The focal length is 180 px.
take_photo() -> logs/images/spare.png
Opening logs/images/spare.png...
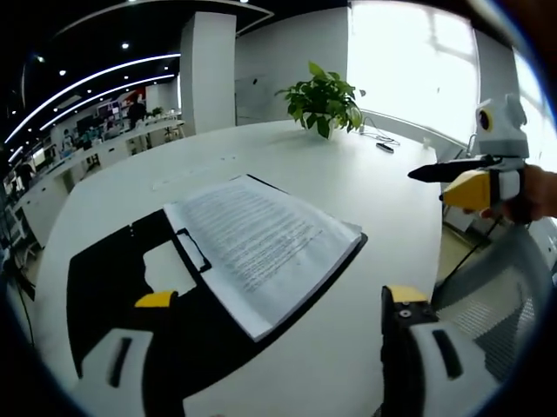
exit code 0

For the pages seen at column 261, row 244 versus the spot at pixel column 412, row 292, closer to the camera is the spot at pixel column 412, row 292.
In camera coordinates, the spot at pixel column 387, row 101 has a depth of 168.4 cm.
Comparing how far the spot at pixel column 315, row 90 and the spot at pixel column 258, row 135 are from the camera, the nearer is the spot at pixel column 315, row 90.
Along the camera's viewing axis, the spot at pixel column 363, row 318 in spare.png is 16.2 cm out.
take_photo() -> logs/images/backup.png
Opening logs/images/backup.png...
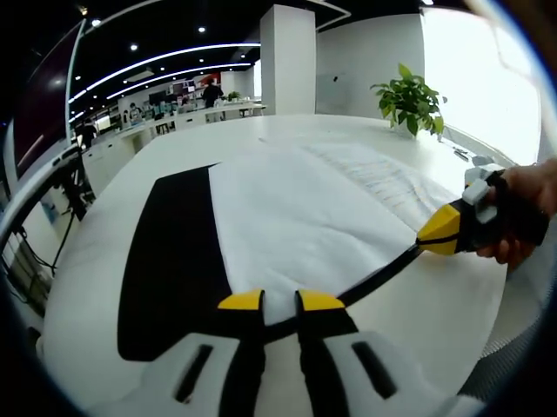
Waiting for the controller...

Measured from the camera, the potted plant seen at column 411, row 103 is 56.6 cm away.
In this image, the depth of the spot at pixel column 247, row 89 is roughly 571.6 cm.
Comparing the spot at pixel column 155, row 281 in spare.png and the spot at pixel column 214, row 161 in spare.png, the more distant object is the spot at pixel column 214, row 161 in spare.png.
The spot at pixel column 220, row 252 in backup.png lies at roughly 15.7 cm from the camera.
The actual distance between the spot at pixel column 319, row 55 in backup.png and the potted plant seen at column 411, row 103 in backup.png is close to 350.1 cm.
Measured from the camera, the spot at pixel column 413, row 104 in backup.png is 55.8 cm away.
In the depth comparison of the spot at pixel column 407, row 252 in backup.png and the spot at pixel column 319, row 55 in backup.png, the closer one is the spot at pixel column 407, row 252 in backup.png.
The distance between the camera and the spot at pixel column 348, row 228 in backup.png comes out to 17.0 cm.
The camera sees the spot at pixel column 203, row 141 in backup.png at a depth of 51.9 cm.
